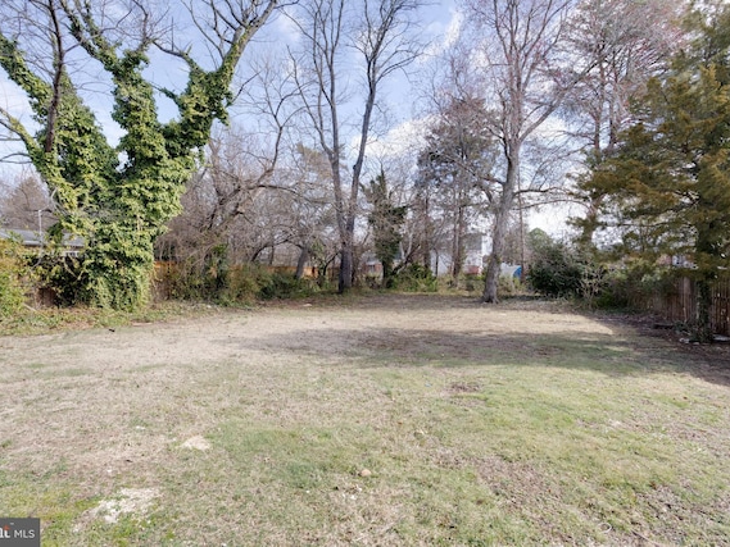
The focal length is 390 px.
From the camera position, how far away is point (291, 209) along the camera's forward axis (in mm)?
13870

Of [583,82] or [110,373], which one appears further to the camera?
[583,82]

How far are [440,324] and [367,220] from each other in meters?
9.40

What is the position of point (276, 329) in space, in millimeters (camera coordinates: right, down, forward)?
(-1934, 1233, 8554)

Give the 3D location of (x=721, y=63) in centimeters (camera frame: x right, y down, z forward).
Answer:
(630, -372, 699)

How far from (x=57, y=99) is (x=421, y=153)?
1604 cm

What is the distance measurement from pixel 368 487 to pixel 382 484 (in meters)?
0.09

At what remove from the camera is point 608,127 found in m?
12.6

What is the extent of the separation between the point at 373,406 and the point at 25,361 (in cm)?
499

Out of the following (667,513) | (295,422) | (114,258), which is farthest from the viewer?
(114,258)

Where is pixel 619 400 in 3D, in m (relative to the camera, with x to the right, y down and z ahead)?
(2.58, 1.29, 4.01)

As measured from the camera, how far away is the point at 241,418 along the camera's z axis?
3440 millimetres

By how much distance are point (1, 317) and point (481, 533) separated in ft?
31.9

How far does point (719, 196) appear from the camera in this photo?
19.0ft

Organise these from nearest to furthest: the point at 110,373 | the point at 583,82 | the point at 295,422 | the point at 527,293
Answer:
the point at 295,422 → the point at 110,373 → the point at 583,82 → the point at 527,293

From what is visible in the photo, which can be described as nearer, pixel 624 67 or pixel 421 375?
pixel 421 375

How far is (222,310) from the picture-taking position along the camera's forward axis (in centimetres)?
1157

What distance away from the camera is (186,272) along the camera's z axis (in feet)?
38.6

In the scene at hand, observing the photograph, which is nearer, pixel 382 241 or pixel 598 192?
pixel 598 192

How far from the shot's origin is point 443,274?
25.4 meters

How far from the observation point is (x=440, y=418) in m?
3.47

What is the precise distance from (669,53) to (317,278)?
50.7ft

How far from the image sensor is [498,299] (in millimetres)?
15920
